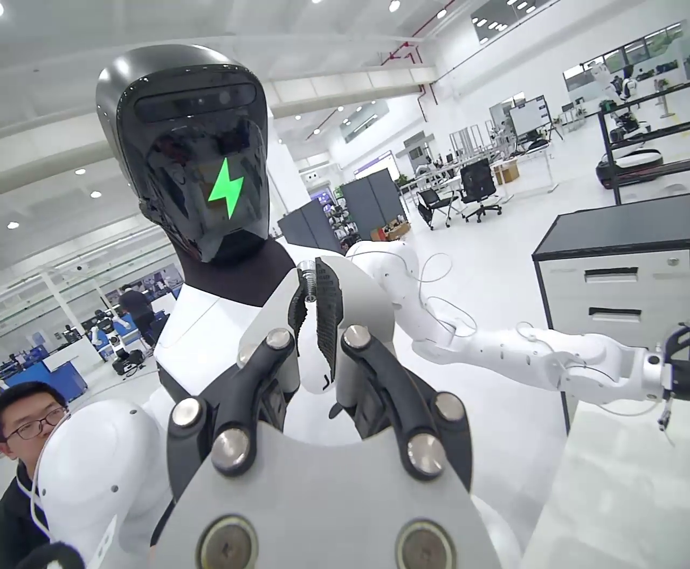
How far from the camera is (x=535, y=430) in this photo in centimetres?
108.1

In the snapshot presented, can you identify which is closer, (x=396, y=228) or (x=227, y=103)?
(x=227, y=103)

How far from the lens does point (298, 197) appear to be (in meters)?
5.505

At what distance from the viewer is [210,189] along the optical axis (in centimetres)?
27.4

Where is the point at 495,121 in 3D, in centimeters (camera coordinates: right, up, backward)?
(395.0, 363.7, -581.3)

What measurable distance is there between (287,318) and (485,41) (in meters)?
8.907

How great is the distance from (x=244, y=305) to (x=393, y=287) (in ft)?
0.904

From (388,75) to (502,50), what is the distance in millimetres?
2778

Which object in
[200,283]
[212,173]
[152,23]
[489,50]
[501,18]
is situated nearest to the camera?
[212,173]

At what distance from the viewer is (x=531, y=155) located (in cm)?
485.9

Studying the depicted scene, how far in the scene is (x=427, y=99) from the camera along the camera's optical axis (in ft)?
23.399

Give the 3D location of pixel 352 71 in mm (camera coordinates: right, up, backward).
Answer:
(559, 4914, -6069)

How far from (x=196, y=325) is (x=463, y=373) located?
182.3 cm

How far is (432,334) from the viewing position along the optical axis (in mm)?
584

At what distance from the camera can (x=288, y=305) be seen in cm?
10.5

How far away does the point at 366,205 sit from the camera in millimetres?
4601

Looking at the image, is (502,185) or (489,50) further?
(489,50)

